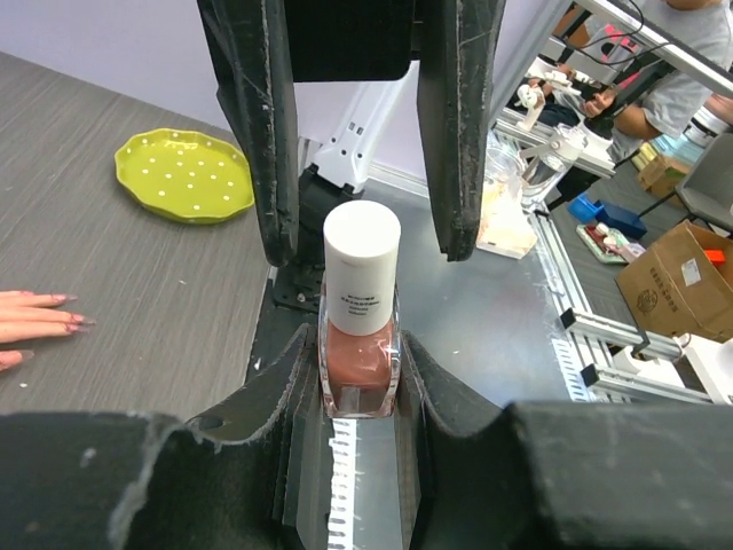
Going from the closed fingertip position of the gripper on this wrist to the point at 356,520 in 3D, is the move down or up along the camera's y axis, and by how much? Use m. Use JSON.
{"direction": "down", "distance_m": 0.216}

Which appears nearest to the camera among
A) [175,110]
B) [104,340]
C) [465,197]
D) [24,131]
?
[465,197]

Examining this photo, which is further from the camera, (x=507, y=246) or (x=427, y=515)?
(x=507, y=246)

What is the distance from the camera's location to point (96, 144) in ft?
2.06

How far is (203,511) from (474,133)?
0.08 meters

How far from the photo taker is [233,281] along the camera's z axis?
562mm

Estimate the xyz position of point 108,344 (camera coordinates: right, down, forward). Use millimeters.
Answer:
(-261, 68, 449)

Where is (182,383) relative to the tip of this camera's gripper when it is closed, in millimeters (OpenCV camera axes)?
(-184, 89, 303)

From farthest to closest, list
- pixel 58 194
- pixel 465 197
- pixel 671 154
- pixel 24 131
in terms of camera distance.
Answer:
pixel 671 154 → pixel 24 131 → pixel 58 194 → pixel 465 197

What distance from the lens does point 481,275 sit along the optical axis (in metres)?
0.78

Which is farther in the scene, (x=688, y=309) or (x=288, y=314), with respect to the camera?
(x=688, y=309)

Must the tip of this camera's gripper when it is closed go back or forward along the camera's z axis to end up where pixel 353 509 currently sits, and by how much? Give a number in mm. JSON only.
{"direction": "forward", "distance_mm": 287}

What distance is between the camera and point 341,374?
106 millimetres

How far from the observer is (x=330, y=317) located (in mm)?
106

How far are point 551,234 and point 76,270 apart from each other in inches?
34.49

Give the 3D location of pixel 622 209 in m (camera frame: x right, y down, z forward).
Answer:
(1.959, -0.524, 3.428)

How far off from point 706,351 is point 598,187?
126.66 inches

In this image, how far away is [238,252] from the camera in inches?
23.52

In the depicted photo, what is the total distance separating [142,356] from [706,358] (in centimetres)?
90.9

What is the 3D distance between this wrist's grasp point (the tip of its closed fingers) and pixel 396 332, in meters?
0.04

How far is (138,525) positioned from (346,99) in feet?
2.71

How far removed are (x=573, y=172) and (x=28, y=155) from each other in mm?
1381

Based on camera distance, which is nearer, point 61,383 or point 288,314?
point 61,383

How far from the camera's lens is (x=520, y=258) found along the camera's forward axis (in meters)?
0.84

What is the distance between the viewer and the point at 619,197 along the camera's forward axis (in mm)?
3668

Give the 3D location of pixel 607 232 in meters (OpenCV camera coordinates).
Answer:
(1.679, -0.317, 3.125)

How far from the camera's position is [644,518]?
28 mm
